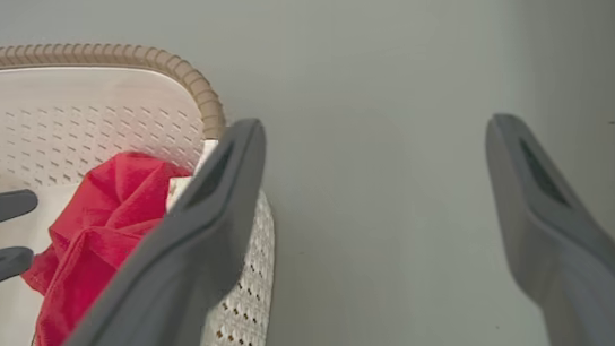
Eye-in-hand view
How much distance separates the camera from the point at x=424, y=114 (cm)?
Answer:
39.8
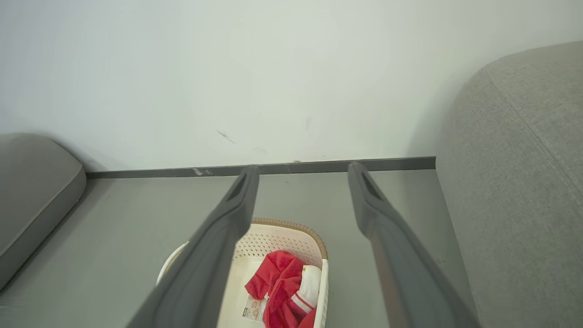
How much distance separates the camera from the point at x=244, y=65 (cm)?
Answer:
47.4
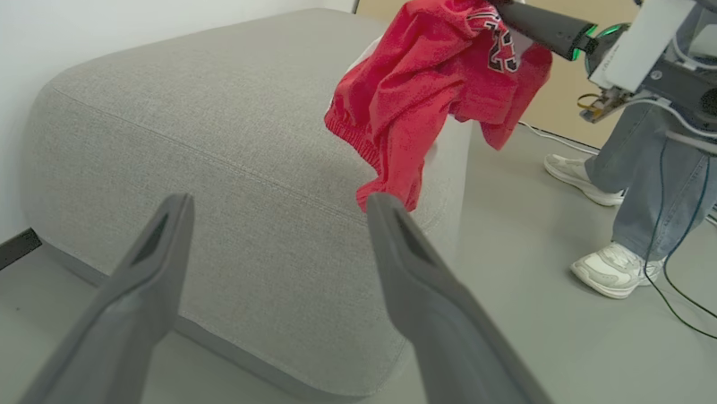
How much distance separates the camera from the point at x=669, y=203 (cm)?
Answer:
103.9
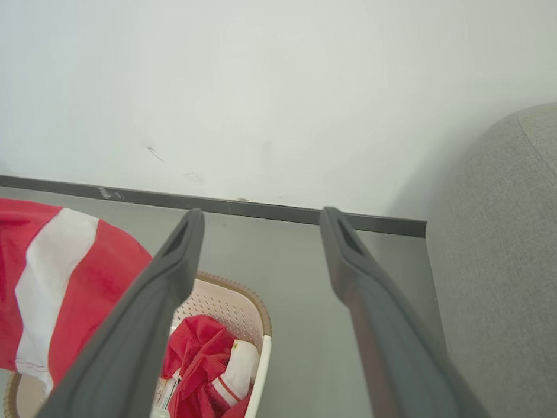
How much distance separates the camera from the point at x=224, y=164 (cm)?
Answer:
57.7
